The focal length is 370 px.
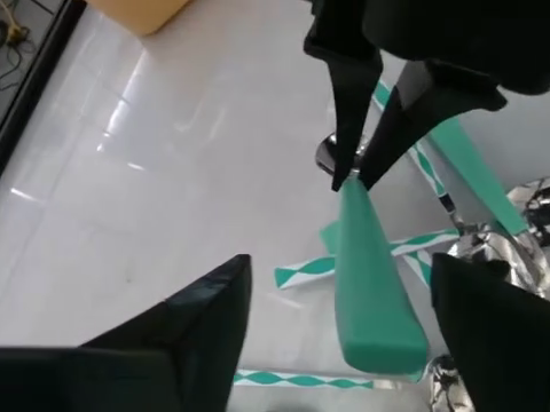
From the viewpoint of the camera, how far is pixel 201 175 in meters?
0.324

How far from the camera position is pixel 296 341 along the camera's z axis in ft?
0.828

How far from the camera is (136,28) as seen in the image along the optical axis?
0.382 meters

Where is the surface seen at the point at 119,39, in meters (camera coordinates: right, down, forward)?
(-0.170, -0.184, 0.421)

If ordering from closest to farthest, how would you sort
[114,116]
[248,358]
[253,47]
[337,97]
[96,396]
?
[96,396] → [337,97] → [248,358] → [253,47] → [114,116]

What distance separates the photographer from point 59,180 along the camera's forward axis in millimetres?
393

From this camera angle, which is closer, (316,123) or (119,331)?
(119,331)

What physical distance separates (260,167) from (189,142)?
0.259ft

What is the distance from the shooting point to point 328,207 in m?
0.271

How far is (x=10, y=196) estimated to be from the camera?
0.415 meters

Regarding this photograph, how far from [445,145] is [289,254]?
0.132m

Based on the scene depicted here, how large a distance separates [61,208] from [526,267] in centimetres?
39.8

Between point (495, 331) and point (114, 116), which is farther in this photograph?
point (114, 116)

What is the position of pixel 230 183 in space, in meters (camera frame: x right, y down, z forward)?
(-0.036, -0.018, 0.310)

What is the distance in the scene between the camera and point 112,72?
0.410 metres

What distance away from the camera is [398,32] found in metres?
0.085

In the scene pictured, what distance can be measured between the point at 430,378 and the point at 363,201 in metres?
0.129
